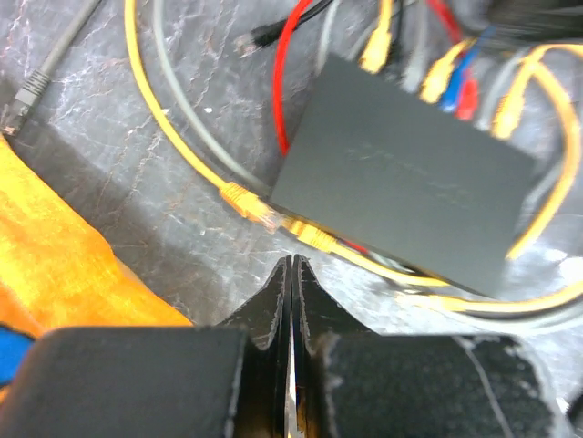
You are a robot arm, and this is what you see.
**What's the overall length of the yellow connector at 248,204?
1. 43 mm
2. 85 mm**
1

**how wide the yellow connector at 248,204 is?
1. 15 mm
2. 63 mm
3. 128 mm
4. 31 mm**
1

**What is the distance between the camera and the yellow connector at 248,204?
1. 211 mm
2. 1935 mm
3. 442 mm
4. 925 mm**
1

